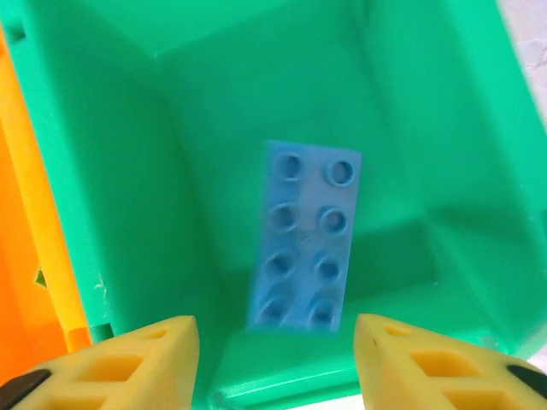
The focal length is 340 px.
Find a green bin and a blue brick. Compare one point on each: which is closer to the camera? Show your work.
Green bin: at (111, 171), depth ≈ 10.5 cm
Blue brick: at (303, 235), depth ≈ 13.0 cm
Comparison: 10.5 < 13.0
Closer to the camera: green bin
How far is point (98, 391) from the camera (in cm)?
5.8
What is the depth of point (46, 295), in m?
0.183
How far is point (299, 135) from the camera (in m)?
0.155
